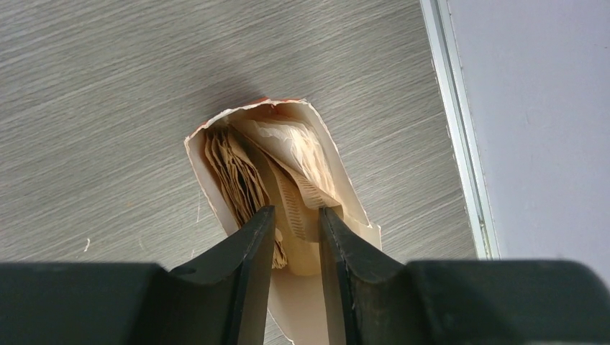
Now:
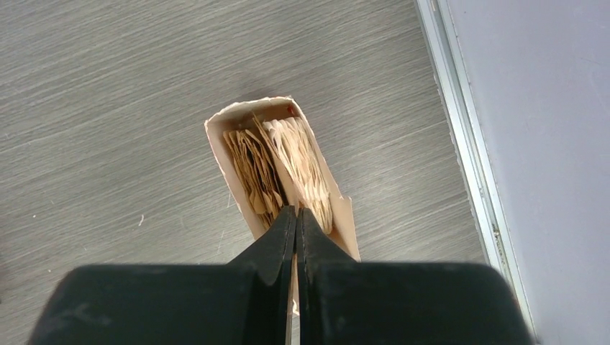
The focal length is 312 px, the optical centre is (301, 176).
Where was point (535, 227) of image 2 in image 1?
[525, 221]
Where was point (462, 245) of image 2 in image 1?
[455, 244]
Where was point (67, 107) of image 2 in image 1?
out of view
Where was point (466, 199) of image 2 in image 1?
[460, 196]
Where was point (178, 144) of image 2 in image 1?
[129, 149]
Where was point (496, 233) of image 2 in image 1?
[481, 225]
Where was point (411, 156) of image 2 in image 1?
[406, 153]
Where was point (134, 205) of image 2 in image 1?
[75, 227]
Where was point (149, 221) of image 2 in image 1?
[98, 245]
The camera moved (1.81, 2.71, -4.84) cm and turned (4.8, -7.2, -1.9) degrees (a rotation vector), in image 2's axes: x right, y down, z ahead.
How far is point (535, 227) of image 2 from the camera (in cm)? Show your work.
In image 1: (525, 221)
Lens distortion: small
Corrected for the turn = (525, 221) rotated by (-4.8, 7.2, 1.9) degrees = (593, 264)
Shift in x = 593 - 535 = 58 px
Pixels from centre = 593 - 301 = 292 px
Depth = (focal length * move right - pixels from centre * move ahead) / shift = (312 * 1.81 - 292 * (-4.84)) / 58 = (564.72 - (-1413.28)) / 58 = 1978 / 58 = 34.1 cm
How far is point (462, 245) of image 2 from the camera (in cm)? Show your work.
In image 1: (455, 244)
Lens distortion: small
Corrected for the turn = (455, 244) rotated by (-4.8, 7.2, 1.9) degrees = (509, 285)
Shift in x = 509 - 462 = 47 px
Pixels from centre = 509 - 301 = 208 px
Depth = (focal length * move right - pixels from centre * move ahead) / shift = (312 * 1.81 - 208 * (-4.84)) / 47 = (564.72 - (-1006.72)) / 47 = 1571.44 / 47 = 33.4 cm
